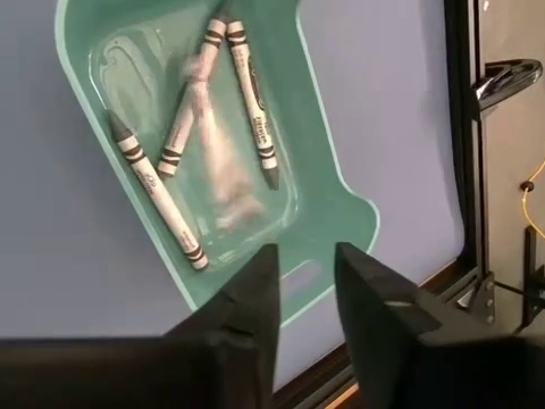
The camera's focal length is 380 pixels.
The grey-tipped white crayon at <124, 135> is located 109 mm from the end effector's fingertips.
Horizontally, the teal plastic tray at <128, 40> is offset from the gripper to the left.
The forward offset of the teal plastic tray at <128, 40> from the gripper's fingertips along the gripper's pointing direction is 87 mm.
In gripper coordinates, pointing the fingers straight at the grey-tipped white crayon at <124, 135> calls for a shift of 77 mm left and 25 mm up.
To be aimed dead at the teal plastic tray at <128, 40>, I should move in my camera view up.
